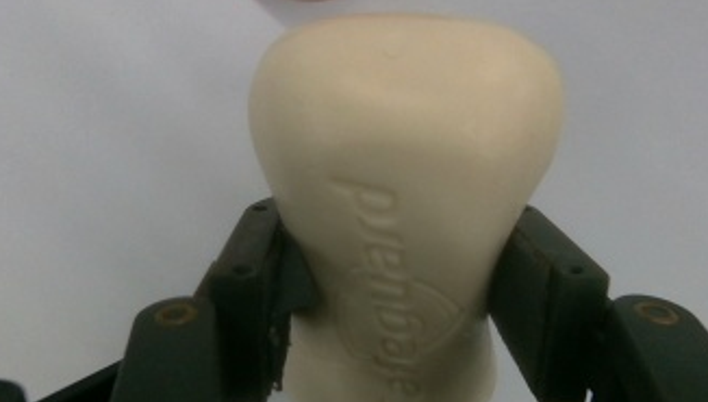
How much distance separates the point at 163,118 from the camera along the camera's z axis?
0.527ft

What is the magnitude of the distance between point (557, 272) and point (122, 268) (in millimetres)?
149

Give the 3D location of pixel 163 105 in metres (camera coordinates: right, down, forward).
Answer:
(-0.065, -0.033, 0.160)

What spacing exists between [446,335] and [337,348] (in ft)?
0.07

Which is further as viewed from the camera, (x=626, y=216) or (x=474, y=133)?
(x=626, y=216)

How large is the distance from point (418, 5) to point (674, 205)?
117 millimetres

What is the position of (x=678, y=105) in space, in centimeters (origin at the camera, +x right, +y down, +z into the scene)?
(11.4, -3.4, 16.7)

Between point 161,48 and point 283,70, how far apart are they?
10.2 cm

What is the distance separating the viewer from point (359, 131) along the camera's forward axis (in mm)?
73

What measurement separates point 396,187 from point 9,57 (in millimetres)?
153

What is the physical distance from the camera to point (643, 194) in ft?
0.56

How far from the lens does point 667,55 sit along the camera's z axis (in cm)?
16.4

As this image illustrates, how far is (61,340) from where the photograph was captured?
17.1 centimetres

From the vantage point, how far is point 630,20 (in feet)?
0.53

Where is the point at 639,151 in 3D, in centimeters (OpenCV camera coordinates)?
(10.1, -1.8, 16.9)

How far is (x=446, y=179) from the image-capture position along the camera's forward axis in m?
0.07

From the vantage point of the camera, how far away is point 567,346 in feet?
0.24

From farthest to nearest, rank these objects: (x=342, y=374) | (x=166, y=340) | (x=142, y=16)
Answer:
(x=142, y=16) → (x=342, y=374) → (x=166, y=340)

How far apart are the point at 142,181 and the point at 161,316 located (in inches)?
4.29

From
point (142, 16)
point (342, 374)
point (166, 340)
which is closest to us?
point (166, 340)

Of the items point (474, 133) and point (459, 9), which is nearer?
point (474, 133)

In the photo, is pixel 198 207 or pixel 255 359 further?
pixel 198 207

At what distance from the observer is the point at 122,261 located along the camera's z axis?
16.7 cm
